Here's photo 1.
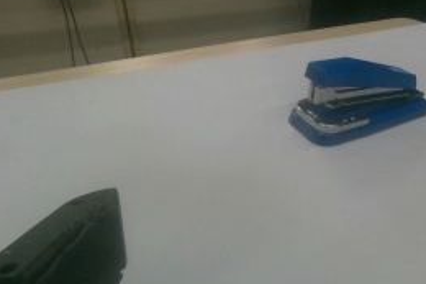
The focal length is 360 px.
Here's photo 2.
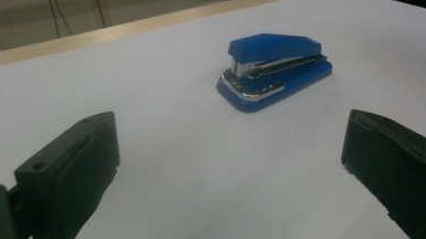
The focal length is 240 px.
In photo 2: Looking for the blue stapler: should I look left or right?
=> Right.
